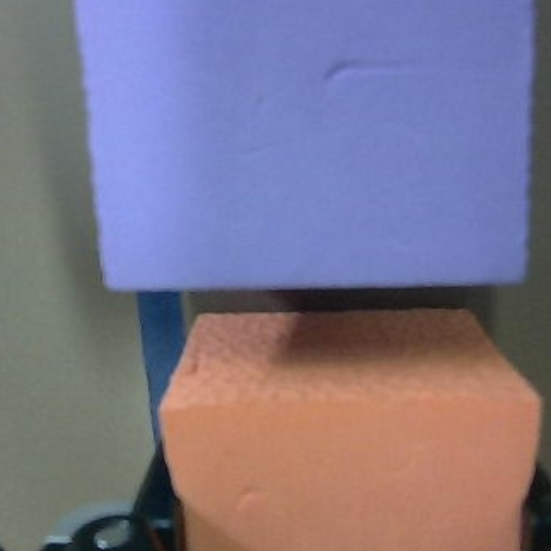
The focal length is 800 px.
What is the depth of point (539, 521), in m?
0.114
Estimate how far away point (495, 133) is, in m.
0.105
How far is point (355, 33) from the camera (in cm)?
10.3
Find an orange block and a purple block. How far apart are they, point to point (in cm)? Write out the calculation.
Orange block: pixel (353, 502), depth ≈ 12.2 cm
Purple block: pixel (302, 58), depth ≈ 10.4 cm
Offset in the image plane ≈ 6.4 cm
Depth offset = 12.2 − 10.4 = 1.8 cm
Distance = √(offset in the image plane² + depth offset²) = √(6.4² + 1.8²) = 6.6 cm
